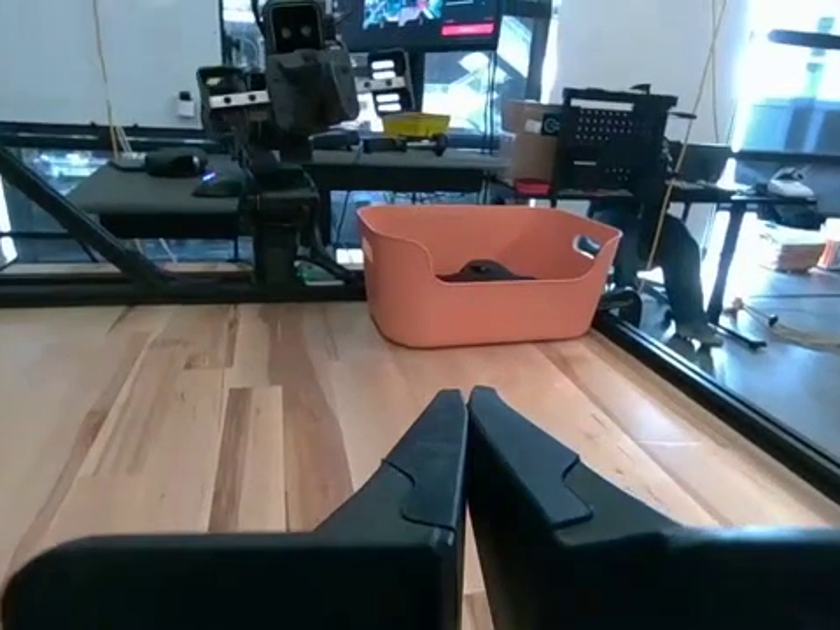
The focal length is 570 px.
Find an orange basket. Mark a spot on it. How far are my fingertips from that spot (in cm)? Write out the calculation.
Where the fingertips would meet: pixel (471, 412), depth ≈ 10.9 cm
Orange basket: pixel (431, 314), depth ≈ 56.5 cm
Forward = object depth − fingertip depth = 56.5 − 10.9 = 45.6 cm
Right of the fingertips ≈ 0.4 cm
Down from the fingertips ≈ -2.0 cm
Straight-line distance = √(forward² + right² + down²) = √(45.6² + 0.4² + (-2.0)²) = 45.6 cm
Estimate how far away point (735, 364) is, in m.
2.707
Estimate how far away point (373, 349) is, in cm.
58.5
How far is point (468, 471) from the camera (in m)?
0.079
